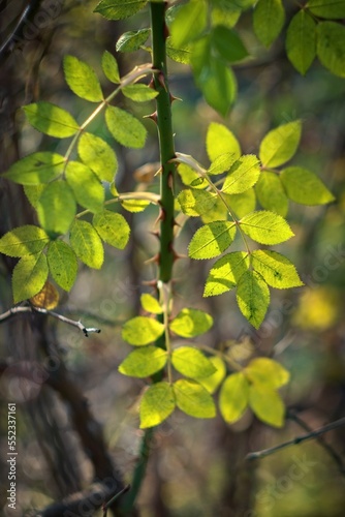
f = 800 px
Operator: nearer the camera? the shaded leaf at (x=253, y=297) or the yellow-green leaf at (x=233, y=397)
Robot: the shaded leaf
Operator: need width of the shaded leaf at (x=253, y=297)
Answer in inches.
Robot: 0.5 inches
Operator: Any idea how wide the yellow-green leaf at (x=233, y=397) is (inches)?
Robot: 0.6 inches
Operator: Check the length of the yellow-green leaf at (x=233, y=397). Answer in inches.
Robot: 1.1 inches
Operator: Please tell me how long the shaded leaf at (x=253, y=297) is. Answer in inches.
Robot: 0.9 inches
